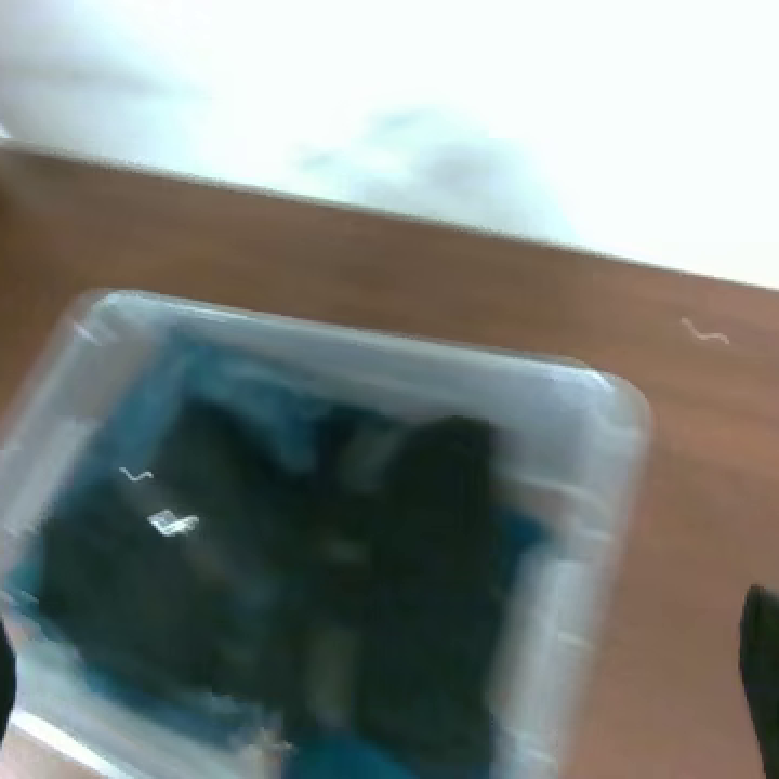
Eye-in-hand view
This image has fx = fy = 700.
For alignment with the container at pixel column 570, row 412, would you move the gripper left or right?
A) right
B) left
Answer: A
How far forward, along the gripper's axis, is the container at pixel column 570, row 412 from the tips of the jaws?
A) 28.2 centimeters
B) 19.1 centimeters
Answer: A
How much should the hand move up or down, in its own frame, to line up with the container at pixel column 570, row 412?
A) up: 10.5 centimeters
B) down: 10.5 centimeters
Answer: B
